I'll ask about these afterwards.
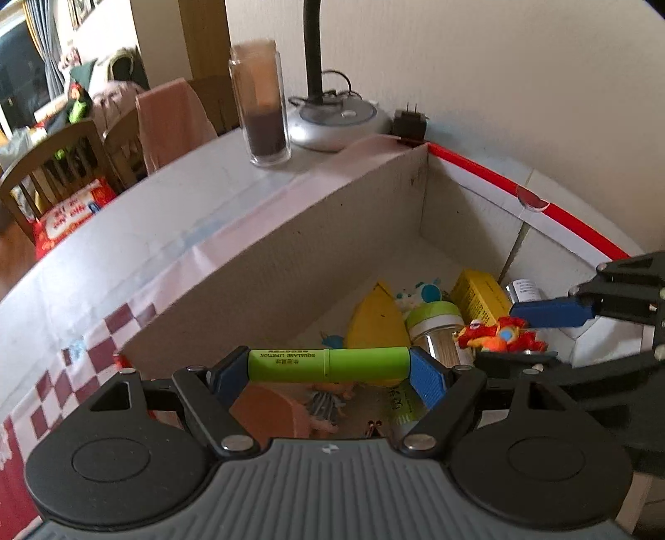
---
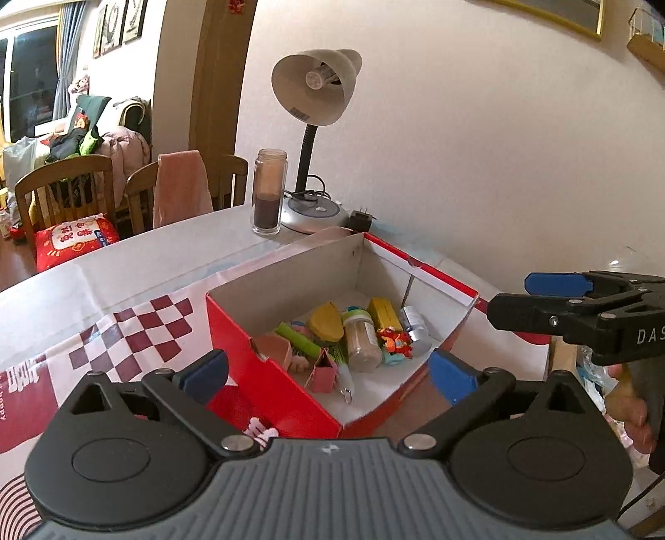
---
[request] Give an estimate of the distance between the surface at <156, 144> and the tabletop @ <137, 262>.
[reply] approx 1.687 metres
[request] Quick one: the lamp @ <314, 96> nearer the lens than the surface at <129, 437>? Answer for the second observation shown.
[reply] No.
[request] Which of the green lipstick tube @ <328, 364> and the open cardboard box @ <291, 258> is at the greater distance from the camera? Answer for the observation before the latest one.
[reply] I'd go with the open cardboard box.
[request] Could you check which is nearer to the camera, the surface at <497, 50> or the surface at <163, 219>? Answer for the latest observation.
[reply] The closer one is the surface at <497, 50>.
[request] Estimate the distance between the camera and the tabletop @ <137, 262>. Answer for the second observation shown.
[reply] Its depth is about 0.495 metres.
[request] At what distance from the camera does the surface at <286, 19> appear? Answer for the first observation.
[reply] Estimated at 0.582 metres.
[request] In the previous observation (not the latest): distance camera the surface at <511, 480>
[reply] Its depth is about 0.042 metres.
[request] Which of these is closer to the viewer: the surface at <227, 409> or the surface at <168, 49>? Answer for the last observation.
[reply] The surface at <227, 409> sits closer.
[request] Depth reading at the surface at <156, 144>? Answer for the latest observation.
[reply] Roughly 1.713 metres.
